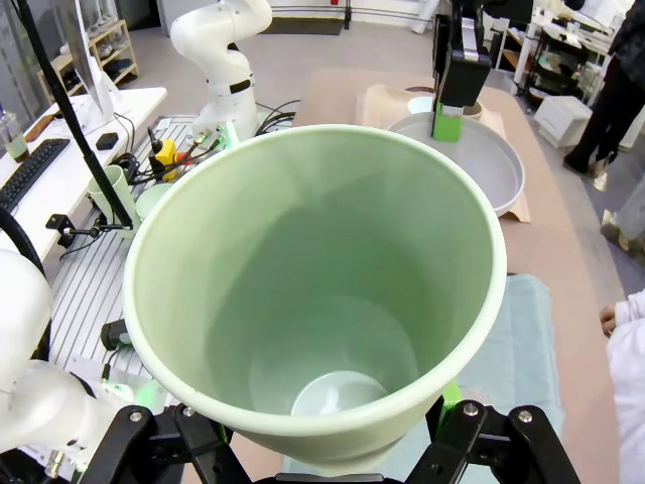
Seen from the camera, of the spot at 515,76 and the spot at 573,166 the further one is the spot at 515,76.
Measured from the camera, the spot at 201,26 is 64.4 centimetres away.
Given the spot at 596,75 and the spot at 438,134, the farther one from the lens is the spot at 596,75.
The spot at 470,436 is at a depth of 8.4 centimetres.
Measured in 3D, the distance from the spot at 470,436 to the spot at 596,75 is 357.4 centimetres.
